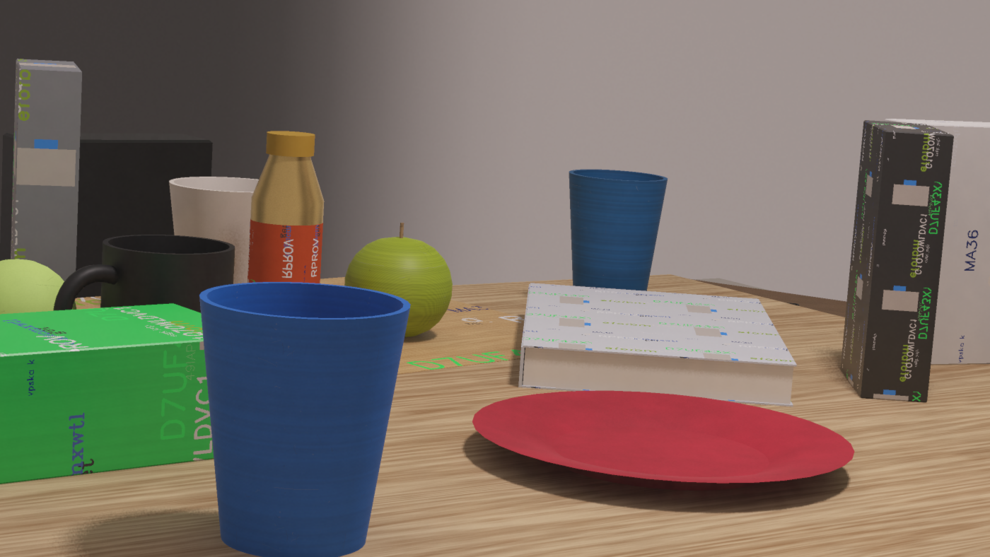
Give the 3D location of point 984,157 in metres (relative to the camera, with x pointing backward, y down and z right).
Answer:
(-1.326, -0.081, 0.329)

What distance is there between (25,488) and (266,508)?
0.481 feet

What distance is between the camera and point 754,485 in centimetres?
98.6

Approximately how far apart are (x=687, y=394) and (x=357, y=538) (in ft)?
1.284

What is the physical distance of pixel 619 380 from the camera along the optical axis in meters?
1.181

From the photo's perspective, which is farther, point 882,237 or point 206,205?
point 206,205

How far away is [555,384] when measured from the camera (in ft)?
3.880

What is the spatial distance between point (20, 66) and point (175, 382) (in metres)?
0.320

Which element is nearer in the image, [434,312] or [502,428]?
[502,428]

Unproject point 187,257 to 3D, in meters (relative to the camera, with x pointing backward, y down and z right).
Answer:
(-1.084, -0.011, -0.169)

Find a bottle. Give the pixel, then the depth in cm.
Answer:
(286, 213), 122.0 cm

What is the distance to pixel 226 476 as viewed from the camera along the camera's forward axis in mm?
820

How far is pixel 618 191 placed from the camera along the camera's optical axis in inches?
55.47

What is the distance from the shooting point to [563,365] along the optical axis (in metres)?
1.181

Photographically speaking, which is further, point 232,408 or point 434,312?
point 434,312

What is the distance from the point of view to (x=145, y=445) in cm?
94.3

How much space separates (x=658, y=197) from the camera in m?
1.426

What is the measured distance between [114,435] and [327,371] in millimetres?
180
